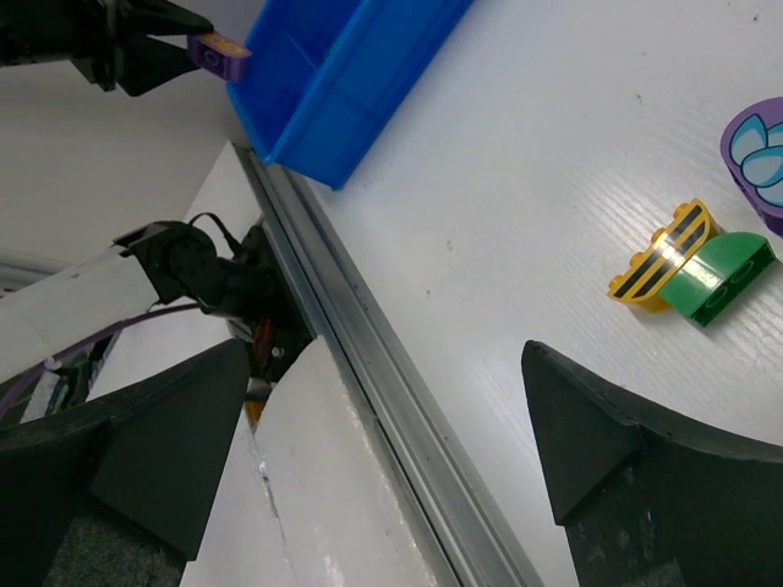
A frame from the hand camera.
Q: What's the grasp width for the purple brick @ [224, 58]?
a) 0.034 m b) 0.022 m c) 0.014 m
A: a
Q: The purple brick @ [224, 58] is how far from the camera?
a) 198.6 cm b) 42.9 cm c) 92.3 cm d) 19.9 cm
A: b
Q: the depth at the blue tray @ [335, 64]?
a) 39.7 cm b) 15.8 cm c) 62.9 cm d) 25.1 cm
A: a
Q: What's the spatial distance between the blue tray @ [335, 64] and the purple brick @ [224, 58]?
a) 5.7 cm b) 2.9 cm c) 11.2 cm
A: c
